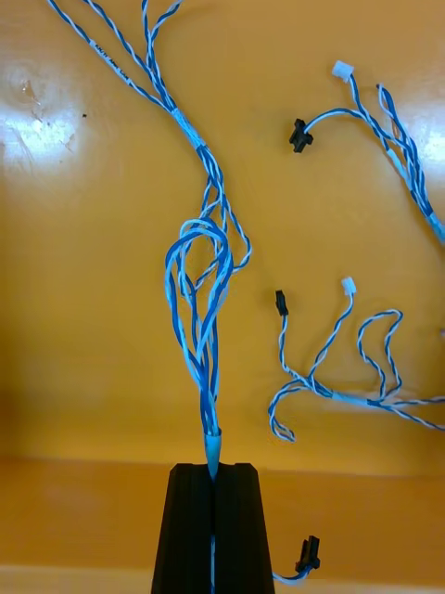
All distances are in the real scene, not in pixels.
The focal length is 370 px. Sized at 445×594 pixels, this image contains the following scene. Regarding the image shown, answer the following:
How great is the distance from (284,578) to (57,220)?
206mm

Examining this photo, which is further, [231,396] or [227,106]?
[231,396]

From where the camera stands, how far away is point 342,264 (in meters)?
0.188

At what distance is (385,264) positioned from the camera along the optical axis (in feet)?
0.614

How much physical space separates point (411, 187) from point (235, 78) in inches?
3.82

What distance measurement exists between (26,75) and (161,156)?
0.070 meters

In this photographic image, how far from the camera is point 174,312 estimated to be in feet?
0.641

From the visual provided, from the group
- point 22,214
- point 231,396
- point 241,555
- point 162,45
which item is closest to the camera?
point 241,555

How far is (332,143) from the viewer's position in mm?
170

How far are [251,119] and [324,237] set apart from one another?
6.6 cm

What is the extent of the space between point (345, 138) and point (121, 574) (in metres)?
0.231

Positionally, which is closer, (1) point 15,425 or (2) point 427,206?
(2) point 427,206

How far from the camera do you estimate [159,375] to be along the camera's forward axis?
0.211m

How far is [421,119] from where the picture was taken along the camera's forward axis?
0.165 metres

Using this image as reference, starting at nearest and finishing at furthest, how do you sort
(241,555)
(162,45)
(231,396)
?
1. (241,555)
2. (162,45)
3. (231,396)

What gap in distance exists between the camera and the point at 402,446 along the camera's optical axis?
22.3 cm

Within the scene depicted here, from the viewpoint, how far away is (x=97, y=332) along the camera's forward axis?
0.668 feet

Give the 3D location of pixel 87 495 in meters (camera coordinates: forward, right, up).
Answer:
(0.209, -0.073, -0.114)

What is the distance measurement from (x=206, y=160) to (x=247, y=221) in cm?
3.5

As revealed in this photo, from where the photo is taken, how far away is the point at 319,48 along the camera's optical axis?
158 millimetres

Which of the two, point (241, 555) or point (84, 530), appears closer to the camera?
point (241, 555)

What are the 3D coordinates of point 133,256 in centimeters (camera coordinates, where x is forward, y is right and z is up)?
(19.0, -4.2, 2.1)

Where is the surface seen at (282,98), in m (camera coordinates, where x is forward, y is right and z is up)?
(0.165, 0.031, 0.090)
